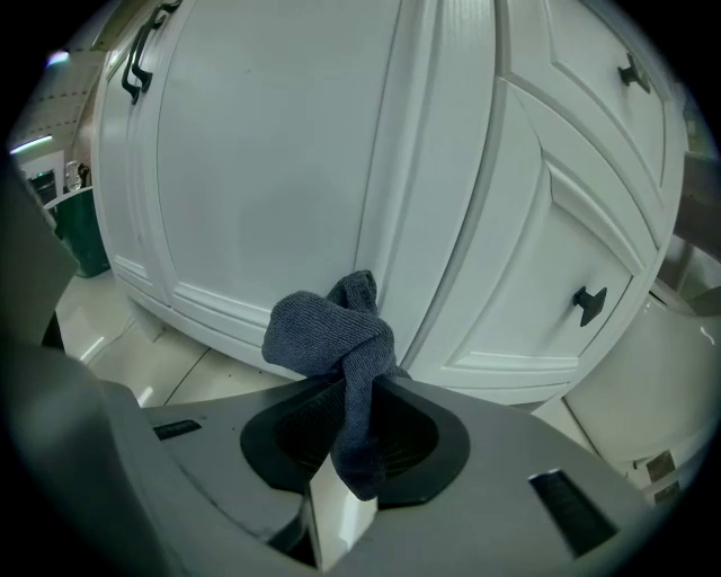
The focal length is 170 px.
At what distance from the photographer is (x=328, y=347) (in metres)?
0.09

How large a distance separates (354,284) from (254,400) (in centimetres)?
8.4

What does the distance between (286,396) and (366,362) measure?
45 mm

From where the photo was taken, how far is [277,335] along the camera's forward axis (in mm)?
90

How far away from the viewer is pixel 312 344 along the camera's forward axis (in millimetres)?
88

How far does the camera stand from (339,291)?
111 millimetres

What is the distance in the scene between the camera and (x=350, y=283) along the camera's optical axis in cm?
10.9

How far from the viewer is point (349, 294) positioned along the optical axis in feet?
0.35

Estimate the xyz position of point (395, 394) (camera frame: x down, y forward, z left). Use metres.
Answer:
(0.052, 0.073, -0.017)

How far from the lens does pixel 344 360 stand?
0.09 metres

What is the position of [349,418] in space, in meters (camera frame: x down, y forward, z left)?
(0.079, 0.087, 0.007)

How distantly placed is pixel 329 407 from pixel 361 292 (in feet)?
0.23

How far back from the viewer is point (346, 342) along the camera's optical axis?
0.295ft

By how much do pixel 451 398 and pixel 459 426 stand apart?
21 mm

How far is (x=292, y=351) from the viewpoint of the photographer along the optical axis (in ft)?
0.29

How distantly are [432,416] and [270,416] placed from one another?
0.06 meters

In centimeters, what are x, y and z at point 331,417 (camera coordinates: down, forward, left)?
(7.1, 7.8, 1.6)
